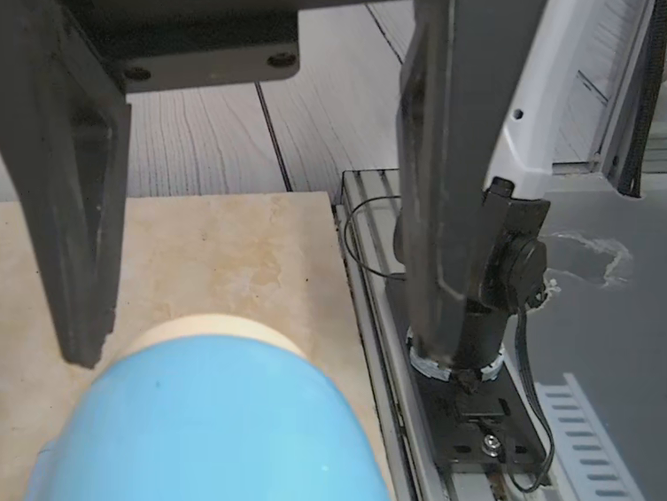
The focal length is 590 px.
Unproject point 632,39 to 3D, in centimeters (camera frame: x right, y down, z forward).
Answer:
(29.0, -20.0, 69.1)

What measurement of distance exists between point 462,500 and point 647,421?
0.150 meters

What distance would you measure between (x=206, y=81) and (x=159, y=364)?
3.56 inches

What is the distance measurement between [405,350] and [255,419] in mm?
409

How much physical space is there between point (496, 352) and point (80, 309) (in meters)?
0.376

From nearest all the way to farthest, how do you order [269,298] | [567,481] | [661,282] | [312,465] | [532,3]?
[312,465]
[532,3]
[567,481]
[269,298]
[661,282]

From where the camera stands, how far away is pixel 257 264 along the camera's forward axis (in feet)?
1.865

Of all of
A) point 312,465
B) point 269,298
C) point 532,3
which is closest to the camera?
point 312,465

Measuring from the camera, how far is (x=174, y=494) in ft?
0.225

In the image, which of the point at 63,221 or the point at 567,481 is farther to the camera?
the point at 567,481

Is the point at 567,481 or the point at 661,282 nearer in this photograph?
the point at 567,481

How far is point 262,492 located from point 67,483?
27 mm

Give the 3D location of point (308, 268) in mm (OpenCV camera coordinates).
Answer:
(-29, 17, 572)

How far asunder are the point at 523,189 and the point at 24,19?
339mm

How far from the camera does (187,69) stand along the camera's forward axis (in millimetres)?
151

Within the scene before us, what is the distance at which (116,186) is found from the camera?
144mm

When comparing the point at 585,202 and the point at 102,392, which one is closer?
the point at 102,392

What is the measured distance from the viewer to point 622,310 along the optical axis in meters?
0.554

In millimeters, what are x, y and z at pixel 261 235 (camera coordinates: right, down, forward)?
(-78, -13, 611)

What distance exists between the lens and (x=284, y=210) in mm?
654

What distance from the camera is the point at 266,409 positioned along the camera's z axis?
0.082 metres

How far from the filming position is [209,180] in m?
0.702

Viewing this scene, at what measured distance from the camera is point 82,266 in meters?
0.119
